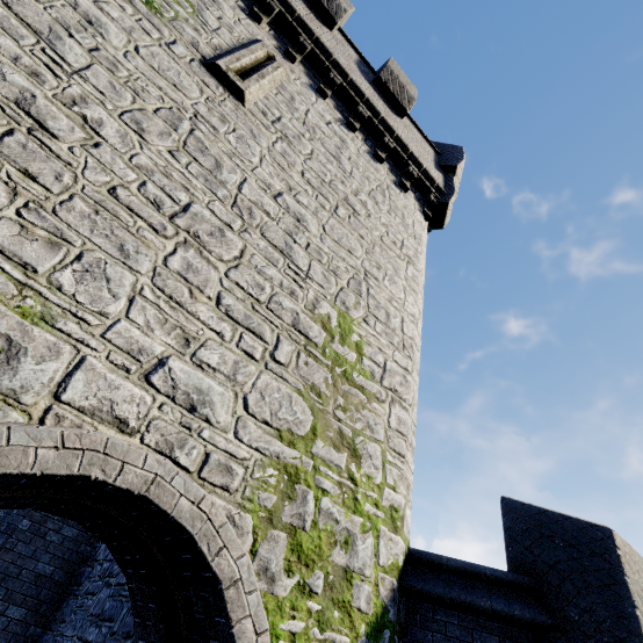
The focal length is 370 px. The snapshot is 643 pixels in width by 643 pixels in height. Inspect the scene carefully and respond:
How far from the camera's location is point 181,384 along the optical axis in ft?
11.1

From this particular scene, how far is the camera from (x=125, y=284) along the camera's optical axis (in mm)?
3431

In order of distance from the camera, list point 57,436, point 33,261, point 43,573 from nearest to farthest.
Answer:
point 57,436, point 33,261, point 43,573

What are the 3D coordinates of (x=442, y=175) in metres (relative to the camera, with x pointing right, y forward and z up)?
(3.77, 11.66, 4.54)

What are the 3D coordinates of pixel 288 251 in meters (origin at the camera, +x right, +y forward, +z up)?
(-0.48, 5.33, 1.01)

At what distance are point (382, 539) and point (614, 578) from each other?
92.5 inches

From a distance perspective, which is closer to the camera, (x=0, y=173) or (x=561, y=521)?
(x=0, y=173)

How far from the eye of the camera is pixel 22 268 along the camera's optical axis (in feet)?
9.51

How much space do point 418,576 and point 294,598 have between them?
1825 millimetres

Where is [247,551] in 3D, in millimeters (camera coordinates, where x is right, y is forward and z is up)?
(-628, 3140, -1961)

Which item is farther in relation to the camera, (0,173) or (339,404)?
(339,404)

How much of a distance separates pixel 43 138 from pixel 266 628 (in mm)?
4721

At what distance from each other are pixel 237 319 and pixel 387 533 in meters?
3.00

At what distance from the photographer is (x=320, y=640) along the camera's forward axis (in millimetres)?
3243

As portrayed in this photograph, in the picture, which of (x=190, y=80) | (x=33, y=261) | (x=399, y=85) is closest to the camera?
(x=33, y=261)

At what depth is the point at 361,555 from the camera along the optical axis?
12.9ft

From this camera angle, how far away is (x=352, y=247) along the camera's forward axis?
21.8 feet

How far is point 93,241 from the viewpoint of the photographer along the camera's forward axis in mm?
3394

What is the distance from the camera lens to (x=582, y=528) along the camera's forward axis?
4.30 meters

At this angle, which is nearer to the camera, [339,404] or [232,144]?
[339,404]

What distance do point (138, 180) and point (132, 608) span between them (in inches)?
184

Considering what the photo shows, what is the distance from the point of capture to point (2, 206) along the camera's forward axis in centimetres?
300

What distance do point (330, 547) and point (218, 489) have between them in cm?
136
